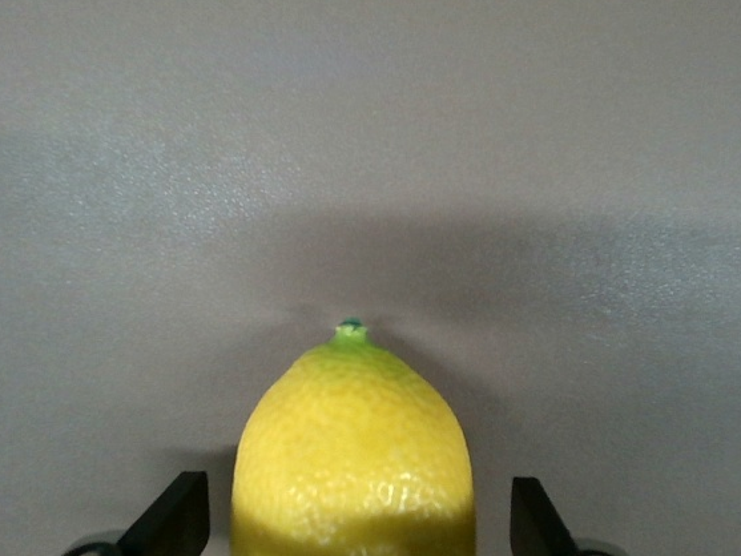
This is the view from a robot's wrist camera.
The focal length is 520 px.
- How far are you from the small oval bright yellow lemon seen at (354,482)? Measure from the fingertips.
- I'd put it at 6 centimetres.
